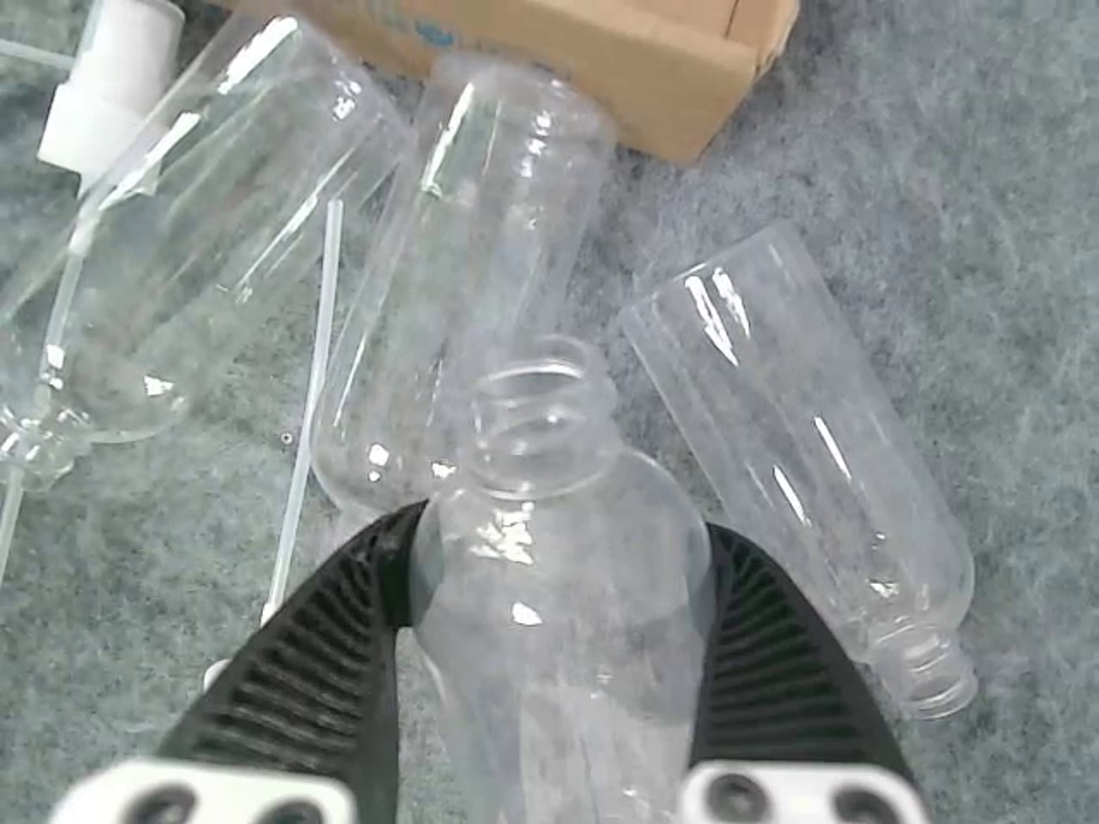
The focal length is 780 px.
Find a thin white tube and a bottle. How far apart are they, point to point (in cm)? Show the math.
Thin white tube: pixel (333, 224), depth ≈ 18.9 cm
Bottle: pixel (562, 584), depth ≈ 12.6 cm
Gap in the image plane ≈ 9.1 cm
Depth gap = 18.9 − 12.6 = 6.3 cm
Straight-line distance = √(gap in the image plane² + depth gap²) = √(9.1² + 6.3²) = 11.1 cm
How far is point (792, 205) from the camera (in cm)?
19.2
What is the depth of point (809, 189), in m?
0.192
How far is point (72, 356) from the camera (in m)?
0.188
